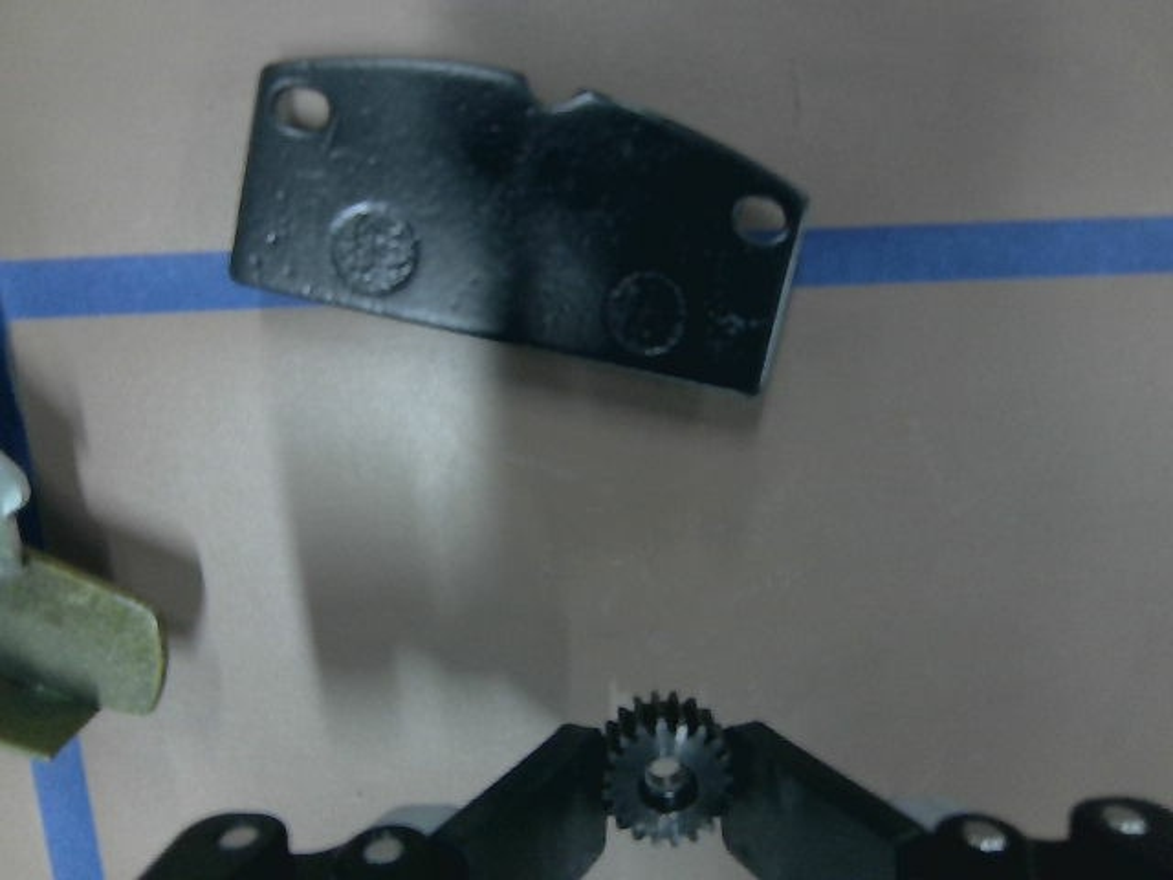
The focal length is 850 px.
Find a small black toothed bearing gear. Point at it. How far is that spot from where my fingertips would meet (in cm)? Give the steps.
Where the fingertips would meet: pixel (657, 748), depth ≈ 16.0 cm
Small black toothed bearing gear: pixel (666, 789), depth ≈ 12.8 cm
Forward = object depth − fingertip depth = 12.8 − 16.0 = -3.2 cm
Right of the fingertips ≈ -0.1 cm
Down from the fingertips ≈ -0.5 cm
Distance = √(forward² + right² + down²) = √((-3.2)² + (-0.1)² + (-0.5)²) = 3.2 cm
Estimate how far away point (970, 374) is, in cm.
15.5
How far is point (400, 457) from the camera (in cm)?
15.3
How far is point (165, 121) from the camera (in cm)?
13.9
